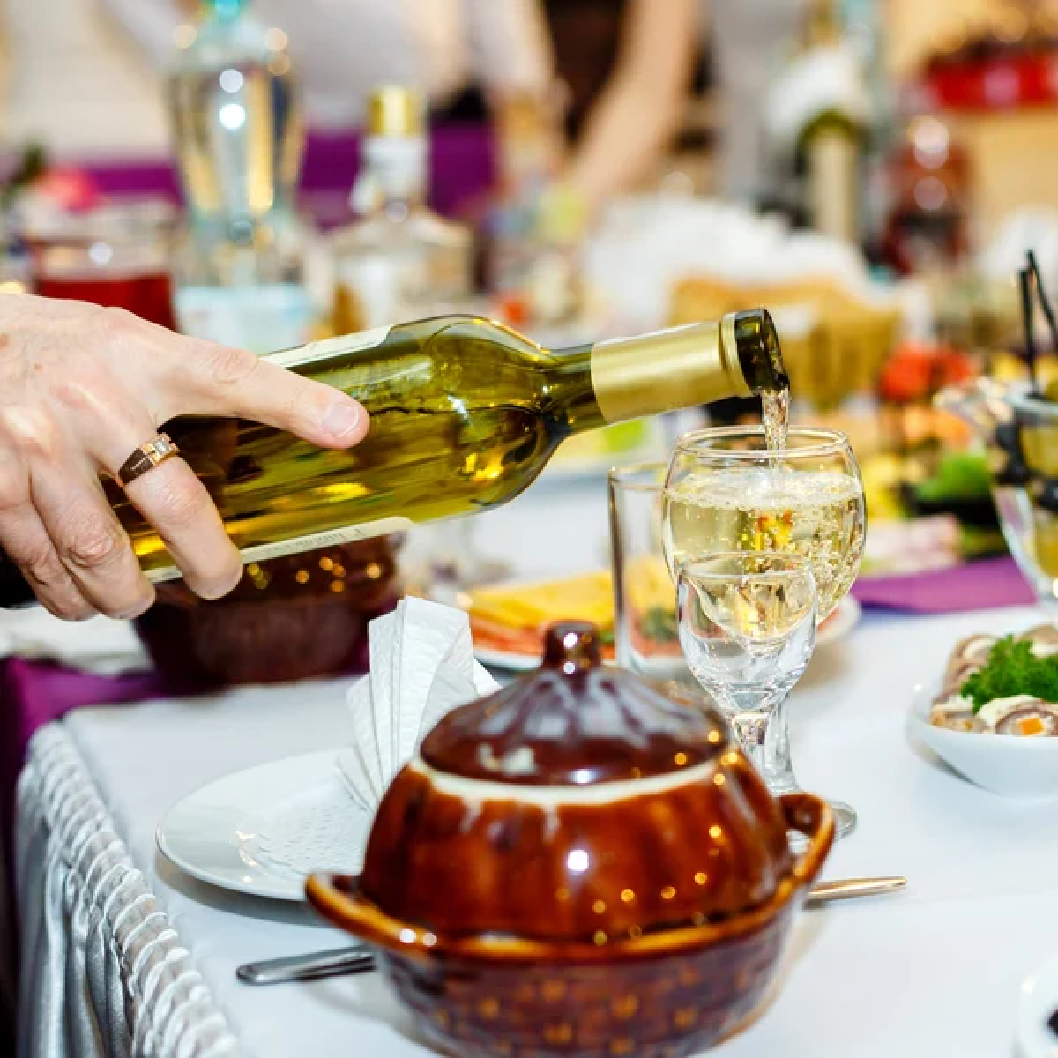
Measured in 3D, the distance from the plate of food @ (591,602) to the white plate @ (824,639) is 12.2 cm.
Measured in 3D, the distance from the wine glass @ (769,519) to the cutlery on table @ (367,961) is 26.0 cm.
Measured in 3D, the distance from pixel (434,452) to the brown ceramic pot @ (579,871) is 32.0 cm.
Measured in 3D, the distance from pixel (833,752) to the blurred bottle in background @ (397,226) is 84.2 cm.
Measured in 3D, the distance from pixel (427,335) to pixel (528,379) is 4.6 cm.
Between pixel (833,752) and the brown ceramic pot @ (579,871), the one that comes first in depth is the brown ceramic pot @ (579,871).
Relative to the cutlery on table @ (367,961), pixel (528,379) is further back by 18.0 cm.
